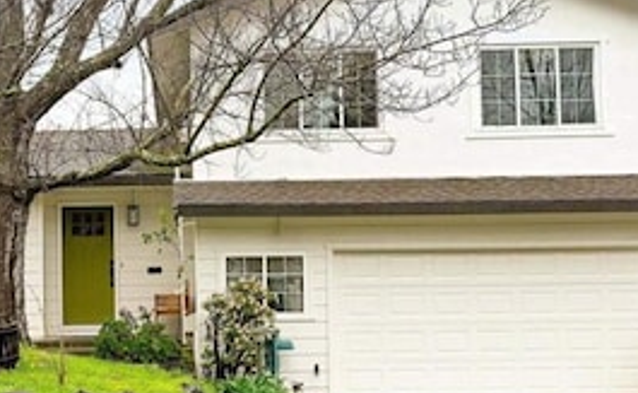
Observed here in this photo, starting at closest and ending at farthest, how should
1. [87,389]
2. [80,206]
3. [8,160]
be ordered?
[87,389]
[8,160]
[80,206]

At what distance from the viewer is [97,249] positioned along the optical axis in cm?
1874

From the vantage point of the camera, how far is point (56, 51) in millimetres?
12938

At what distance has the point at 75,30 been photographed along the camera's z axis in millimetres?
12739

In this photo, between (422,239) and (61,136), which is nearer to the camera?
(422,239)

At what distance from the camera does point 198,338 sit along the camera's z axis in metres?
14.9

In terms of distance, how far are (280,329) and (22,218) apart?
377 cm

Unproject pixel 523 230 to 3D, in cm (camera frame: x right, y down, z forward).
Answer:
(272, 45, 1565)

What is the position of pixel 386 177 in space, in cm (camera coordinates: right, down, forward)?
(91, -27, 1577)

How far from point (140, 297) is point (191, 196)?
4230 millimetres

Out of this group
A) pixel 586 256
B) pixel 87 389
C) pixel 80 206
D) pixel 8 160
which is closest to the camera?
pixel 87 389

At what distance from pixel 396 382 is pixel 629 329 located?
3240 mm

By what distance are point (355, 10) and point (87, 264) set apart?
745cm

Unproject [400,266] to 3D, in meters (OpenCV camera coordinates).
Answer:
(1.09, 0.94, 15.58)

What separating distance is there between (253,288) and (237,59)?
3195 millimetres

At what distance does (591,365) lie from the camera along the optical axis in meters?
15.8

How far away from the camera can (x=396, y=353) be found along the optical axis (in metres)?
15.5

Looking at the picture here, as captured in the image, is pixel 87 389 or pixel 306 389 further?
pixel 306 389

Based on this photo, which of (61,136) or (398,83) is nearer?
(398,83)

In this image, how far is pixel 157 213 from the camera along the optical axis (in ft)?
61.7

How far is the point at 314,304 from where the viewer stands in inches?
603

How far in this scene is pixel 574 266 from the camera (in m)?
15.8

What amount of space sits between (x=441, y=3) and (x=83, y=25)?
4490mm
